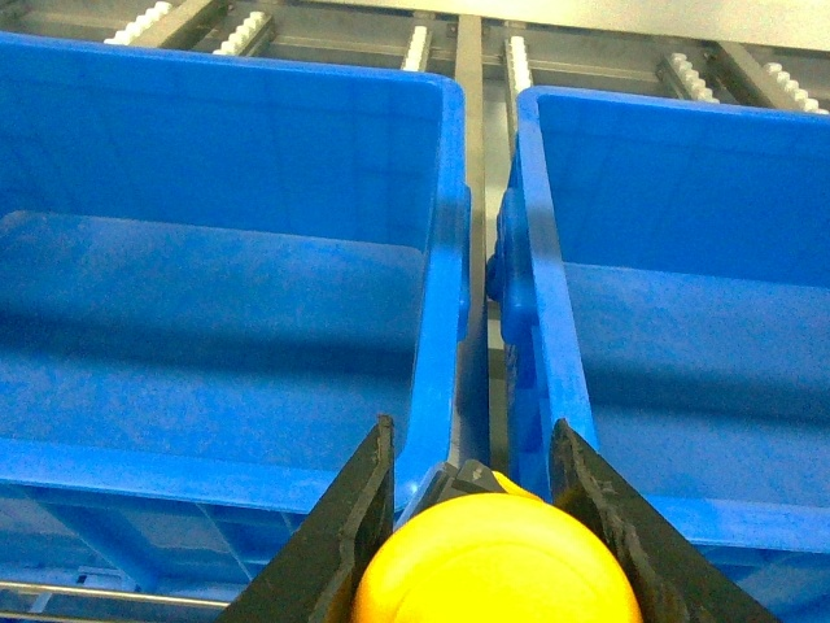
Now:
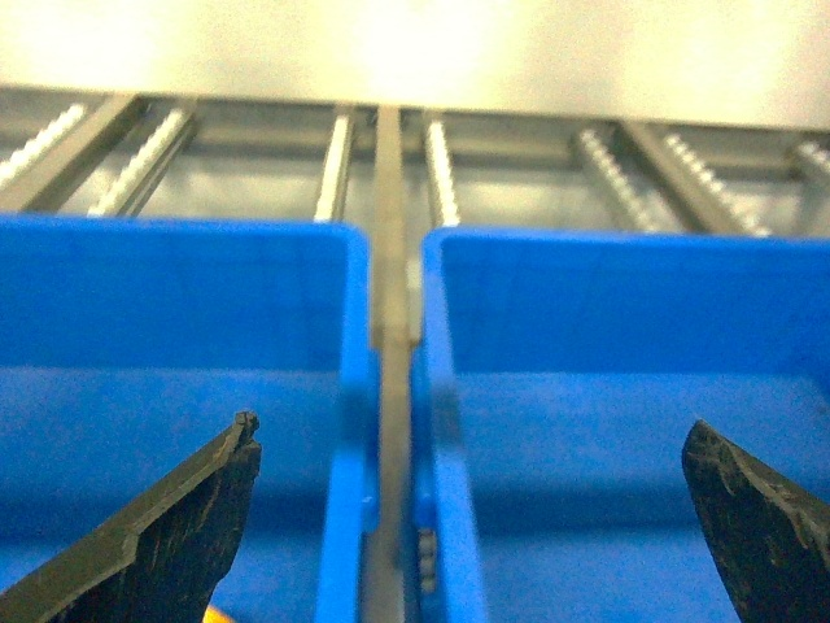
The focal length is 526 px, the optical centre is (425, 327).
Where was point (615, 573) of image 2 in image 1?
[683, 451]
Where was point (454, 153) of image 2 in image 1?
[534, 70]
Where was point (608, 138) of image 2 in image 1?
[701, 63]
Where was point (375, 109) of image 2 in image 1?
[455, 19]
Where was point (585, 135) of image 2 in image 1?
[676, 58]
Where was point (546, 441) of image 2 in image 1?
[619, 329]
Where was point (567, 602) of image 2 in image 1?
[632, 470]
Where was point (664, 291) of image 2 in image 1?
[766, 178]
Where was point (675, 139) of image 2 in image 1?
[775, 67]
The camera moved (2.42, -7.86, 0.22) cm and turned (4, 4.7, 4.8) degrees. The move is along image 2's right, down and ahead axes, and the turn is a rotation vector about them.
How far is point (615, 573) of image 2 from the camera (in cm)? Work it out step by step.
Match in image 1: (683, 451)
Lens distortion: small
Corrected for the turn = (683, 451) rotated by (-4, -4.7, -4.8) degrees = (646, 465)
Disparity in y = 465 - 573 = -108 px
Pixels from centre = 465 - 327 = 138 px
Depth = (focal length * move down - pixels from centre * move ahead) / disparity = (526 * (-7.86) - 138 * 0.22) / (-108) = (-4134.36 - 30.36) / (-108) = -4164.72 / (-108) = 38.6 cm
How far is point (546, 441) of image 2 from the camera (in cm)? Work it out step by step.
Match in image 1: (619, 329)
Lens distortion: small
Corrected for the turn = (619, 329) rotated by (-4, -4.7, -4.8) degrees = (573, 351)
Disparity in y = 351 - 441 = -90 px
Pixels from centre = 351 - 327 = 24 px
Depth = (focal length * move down - pixels from centre * move ahead) / disparity = (526 * (-7.86) - 24 * 0.22) / (-90) = (-4134.36 - 5.28) / (-90) = -4139.64 / (-90) = 46.0 cm
